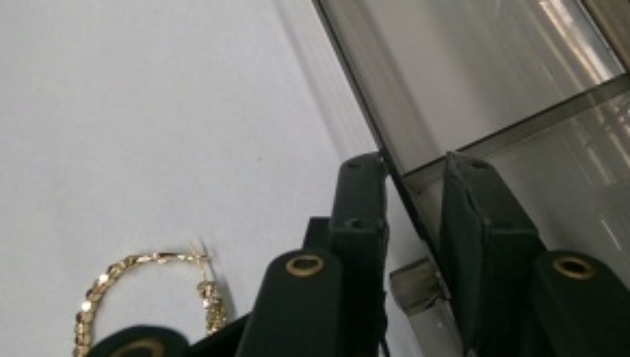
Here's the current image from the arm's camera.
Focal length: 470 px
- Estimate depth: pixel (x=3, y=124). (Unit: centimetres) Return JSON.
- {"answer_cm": 15.9}
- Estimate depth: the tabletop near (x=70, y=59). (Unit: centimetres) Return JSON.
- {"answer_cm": 15.8}
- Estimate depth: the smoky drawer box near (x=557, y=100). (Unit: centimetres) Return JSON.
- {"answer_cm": 11.7}
